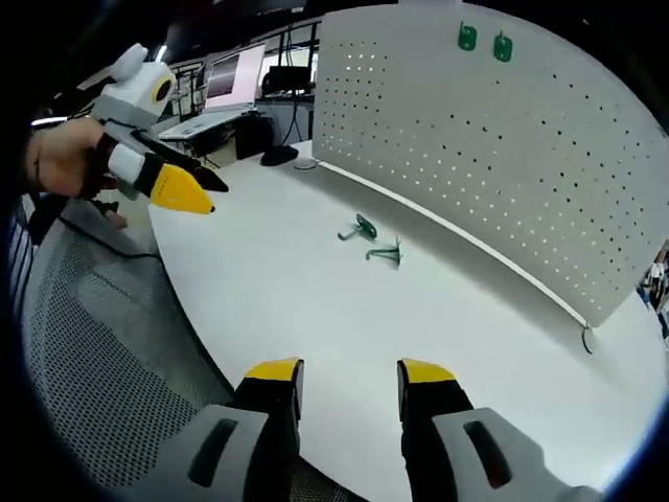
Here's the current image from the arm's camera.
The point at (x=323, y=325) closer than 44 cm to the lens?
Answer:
Yes
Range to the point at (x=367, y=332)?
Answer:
About 20.5 cm
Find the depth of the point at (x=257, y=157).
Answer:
About 50.8 cm
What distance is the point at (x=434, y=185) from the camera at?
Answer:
About 32.8 cm
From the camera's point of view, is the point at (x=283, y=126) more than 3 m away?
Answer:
No
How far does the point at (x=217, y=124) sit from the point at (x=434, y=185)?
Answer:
About 55.6 cm
